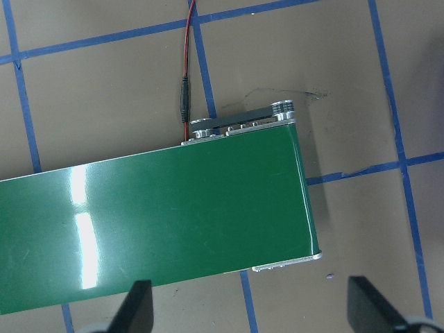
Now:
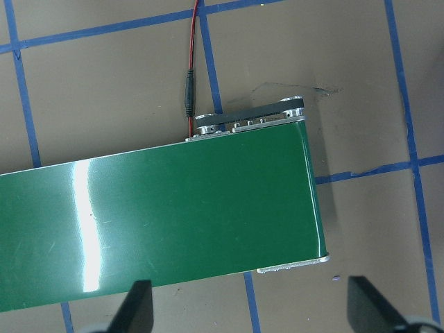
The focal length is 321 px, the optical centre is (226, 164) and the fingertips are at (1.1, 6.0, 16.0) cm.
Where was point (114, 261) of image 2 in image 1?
[112, 262]
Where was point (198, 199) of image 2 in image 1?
[194, 201]
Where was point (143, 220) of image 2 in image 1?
[140, 222]
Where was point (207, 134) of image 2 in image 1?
[202, 138]
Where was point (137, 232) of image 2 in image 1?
[134, 233]
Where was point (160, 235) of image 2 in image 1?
[157, 237]
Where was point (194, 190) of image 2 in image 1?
[190, 192]
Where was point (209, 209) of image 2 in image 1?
[204, 211]
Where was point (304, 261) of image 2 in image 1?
[297, 258]
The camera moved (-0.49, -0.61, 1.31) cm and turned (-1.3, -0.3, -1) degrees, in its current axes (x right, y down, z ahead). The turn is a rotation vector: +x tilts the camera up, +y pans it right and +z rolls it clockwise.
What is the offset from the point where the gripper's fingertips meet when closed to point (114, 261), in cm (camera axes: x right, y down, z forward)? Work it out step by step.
Match in image 1: (112, 262)
Lens distortion: small
Without the rotation = (112, 262) rotated by (1.3, 0.3, 1) degrees = (113, 252)
Parallax in y = 252 - 261 = -9 px, too small to triangulate
Depth: about 35.5 cm
Right of the camera = (x - centre x) * depth / focal length = (114 - 226) * 35.5 / 321 = -12.4 cm
Down from the camera = (y - centre y) * depth / focal length = (261 - 164) * 35.5 / 321 = 10.7 cm
From the fingertips = (right, down, depth) - fingertips = (-12.4, 10.7, 35.5) - (1.1, 6.0, 16.0) = (-13.5, 4.7, 19.5) cm
Would the fingertips close on that exact spot? no
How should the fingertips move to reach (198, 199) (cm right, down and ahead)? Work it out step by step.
Match in image 1: (194, 201)
Lens distortion: small
Without the rotation = (194, 201) rotated by (1.3, 0.3, 1) degrees = (195, 193)
Parallax in y = 193 - 199 = -6 px, too small to triangulate
Depth: about 35.2 cm
Right of the camera = (x - centre x) * depth / focal length = (198 - 226) * 35.2 / 321 = -3.1 cm
Down from the camera = (y - centre y) * depth / focal length = (199 - 164) * 35.2 / 321 = 3.8 cm
From the fingertips = (right, down, depth) - fingertips = (-3.1, 3.8, 35.2) - (1.1, 6.0, 16.0) = (-4.2, -2.2, 19.2) cm
Would the fingertips close on that exact spot? no
